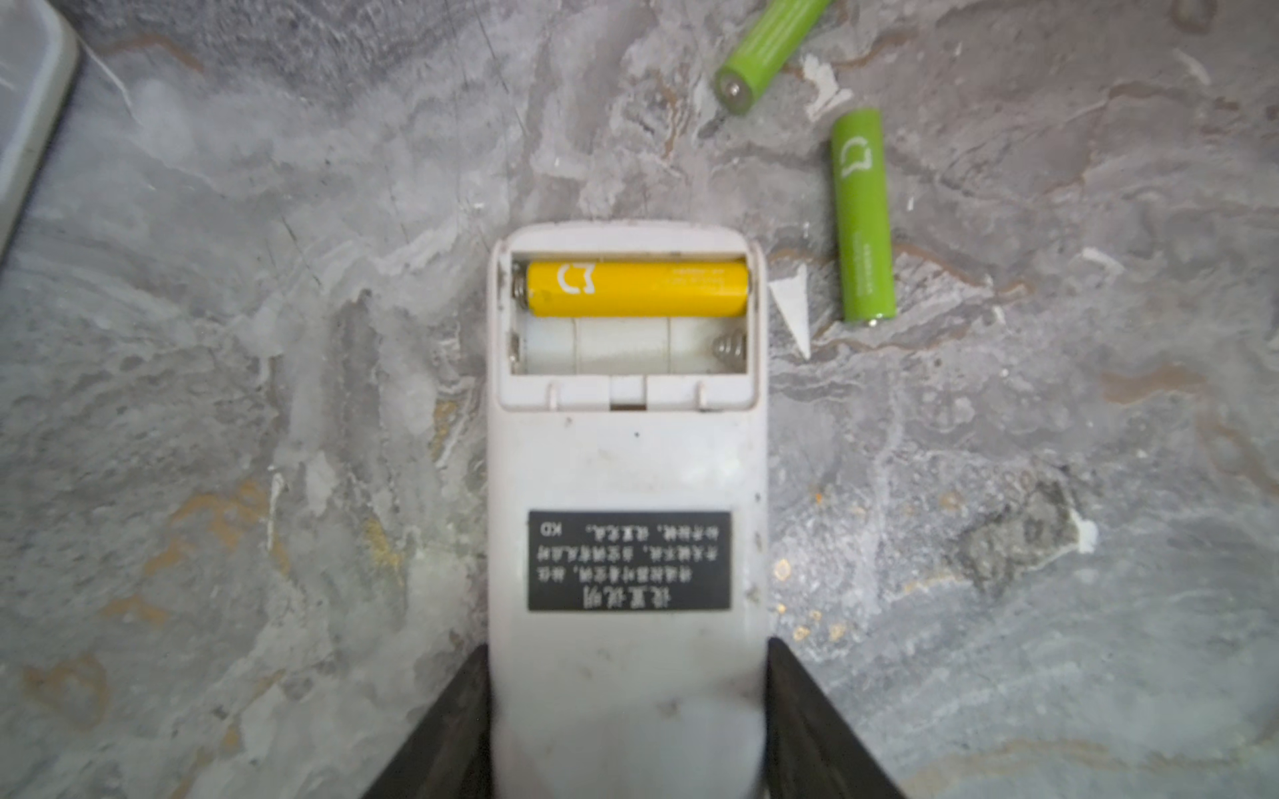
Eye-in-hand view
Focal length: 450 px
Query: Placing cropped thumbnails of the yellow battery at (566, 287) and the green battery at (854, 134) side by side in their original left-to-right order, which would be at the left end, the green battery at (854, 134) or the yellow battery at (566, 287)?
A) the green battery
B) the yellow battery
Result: B)
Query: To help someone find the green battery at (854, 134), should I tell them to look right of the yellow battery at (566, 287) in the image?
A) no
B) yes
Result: B)
